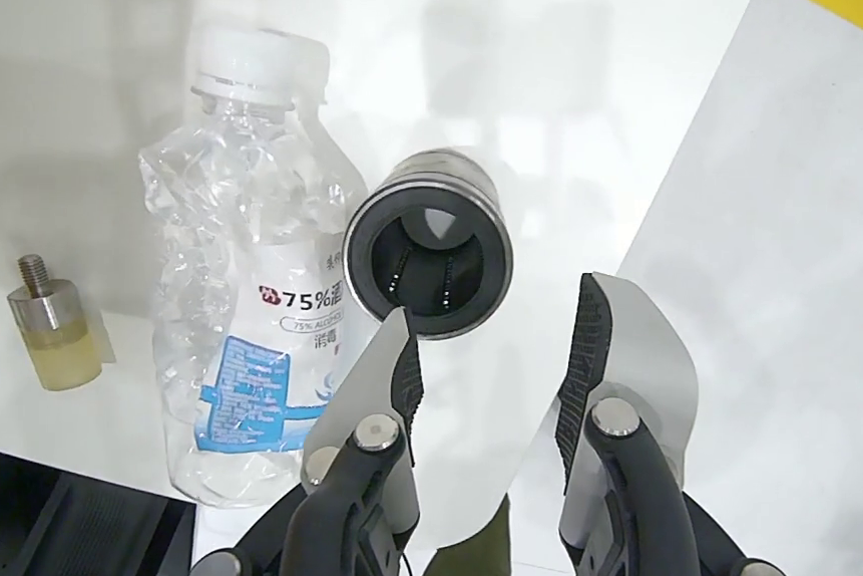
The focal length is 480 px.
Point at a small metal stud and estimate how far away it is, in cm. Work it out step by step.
Position in the image: (58, 337)
Opposite edges: (27, 256), (79, 385)
Apparent span = sqrt((79 - 27)^2 + (385 - 256)^2) = 139 px
Real span ≈ 6.1 cm
Distance = focal length * real span / apparent span = 480 * 6.1 / 139 = 21.1 cm
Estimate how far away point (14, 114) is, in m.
0.183
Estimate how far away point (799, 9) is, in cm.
67.7
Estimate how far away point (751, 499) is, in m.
1.083
